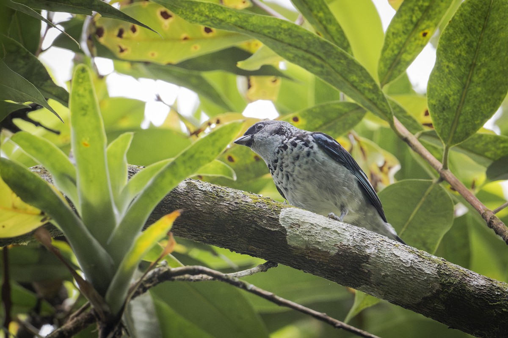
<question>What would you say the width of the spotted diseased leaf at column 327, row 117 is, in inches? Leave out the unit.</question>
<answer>0.9</answer>
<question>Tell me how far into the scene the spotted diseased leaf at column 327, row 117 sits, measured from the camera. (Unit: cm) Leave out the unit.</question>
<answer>45.1</answer>
